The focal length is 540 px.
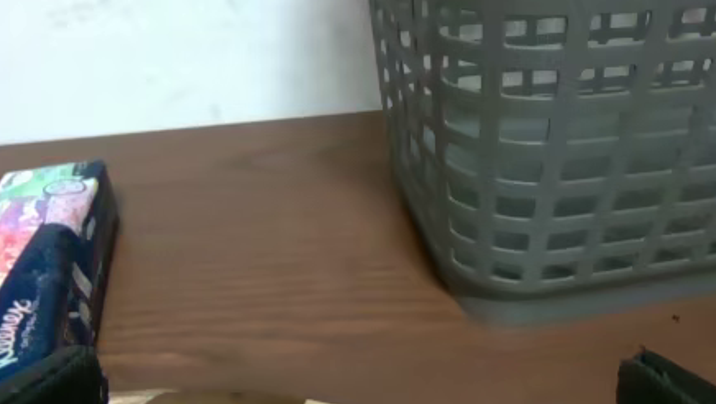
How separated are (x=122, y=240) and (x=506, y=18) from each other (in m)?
0.346

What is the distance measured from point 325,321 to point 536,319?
13.1cm

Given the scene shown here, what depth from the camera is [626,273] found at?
31.0 centimetres

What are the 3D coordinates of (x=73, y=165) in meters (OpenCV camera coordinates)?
(-0.225, -0.029, 0.420)

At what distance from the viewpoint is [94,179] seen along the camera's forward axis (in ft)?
1.322

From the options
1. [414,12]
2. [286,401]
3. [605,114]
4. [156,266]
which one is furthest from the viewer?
[156,266]

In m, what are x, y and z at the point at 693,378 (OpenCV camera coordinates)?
(0.049, 0.026, 0.077)

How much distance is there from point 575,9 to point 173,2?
1.486 feet

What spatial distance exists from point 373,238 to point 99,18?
371 millimetres

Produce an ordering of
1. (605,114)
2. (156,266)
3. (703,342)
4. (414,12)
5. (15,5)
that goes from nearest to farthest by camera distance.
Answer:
(605,114), (414,12), (703,342), (156,266), (15,5)

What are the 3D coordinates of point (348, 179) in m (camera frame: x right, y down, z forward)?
(-0.008, -0.021, 0.498)

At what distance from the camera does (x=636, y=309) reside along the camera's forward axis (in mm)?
341

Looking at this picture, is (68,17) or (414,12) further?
(68,17)

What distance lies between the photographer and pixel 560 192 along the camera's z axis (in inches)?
10.18

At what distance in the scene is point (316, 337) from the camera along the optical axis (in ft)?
1.092

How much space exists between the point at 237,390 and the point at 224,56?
38.9 centimetres

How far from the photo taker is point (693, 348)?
1.029 feet

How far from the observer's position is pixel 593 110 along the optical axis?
23.2 cm

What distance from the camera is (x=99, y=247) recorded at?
0.381 metres

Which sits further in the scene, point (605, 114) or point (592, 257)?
point (592, 257)

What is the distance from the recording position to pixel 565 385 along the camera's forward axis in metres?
0.296

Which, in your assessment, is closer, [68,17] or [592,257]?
[592,257]

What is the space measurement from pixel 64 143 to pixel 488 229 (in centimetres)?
50.7
